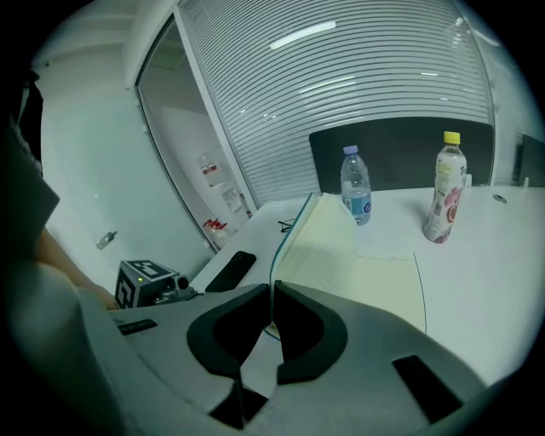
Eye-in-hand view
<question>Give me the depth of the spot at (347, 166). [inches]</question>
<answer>10.1</answer>
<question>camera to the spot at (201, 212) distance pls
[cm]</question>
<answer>157.9</answer>
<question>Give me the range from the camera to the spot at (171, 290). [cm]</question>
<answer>13.3</answer>
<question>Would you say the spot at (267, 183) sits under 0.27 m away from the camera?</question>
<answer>No.</answer>
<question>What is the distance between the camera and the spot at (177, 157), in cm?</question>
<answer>129.4</answer>
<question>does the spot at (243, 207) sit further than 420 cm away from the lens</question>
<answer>No.</answer>
